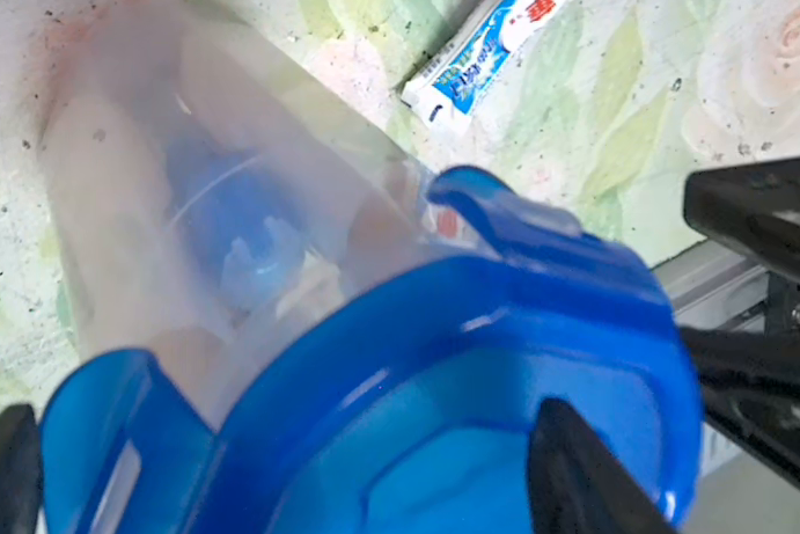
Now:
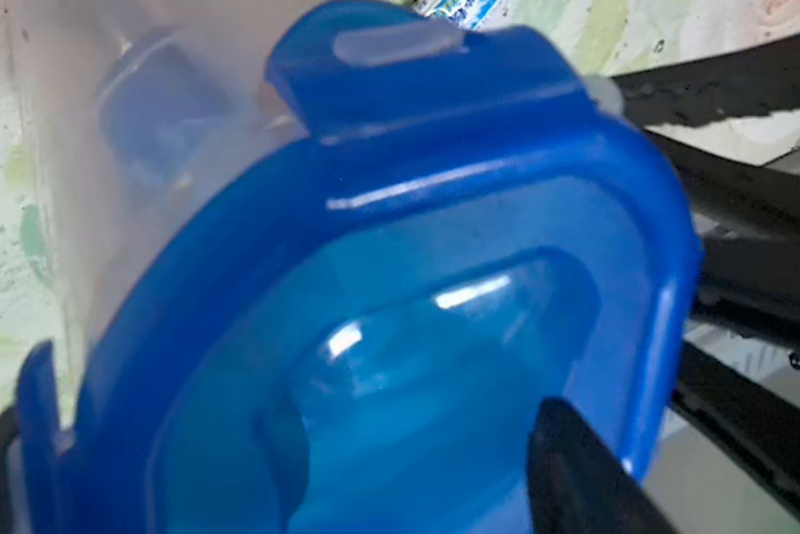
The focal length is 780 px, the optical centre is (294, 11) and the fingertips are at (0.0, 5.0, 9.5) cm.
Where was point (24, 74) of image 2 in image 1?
[56, 158]
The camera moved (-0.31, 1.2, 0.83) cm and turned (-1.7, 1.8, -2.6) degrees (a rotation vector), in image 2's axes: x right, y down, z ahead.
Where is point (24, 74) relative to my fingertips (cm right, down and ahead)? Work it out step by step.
In image 1: (56, 158)
Lens distortion: small, but non-square pixels can throw off triangulation
Depth ≈ 19.1 cm
Right of the camera = (x - centre x) * depth / focal length = (24 - 294) * 19.1 / 780 = -6.6 cm
Down from the camera = (y - centre y) * depth / focal length = (74 - 11) * 19.1 / 780 = 1.5 cm
From the fingertips = (right, down, depth) - fingertips = (-6.6, 1.5, 19.1) - (0.0, 5.0, 9.5) = (-6.6, -3.5, 9.6) cm
Between the fingers? no
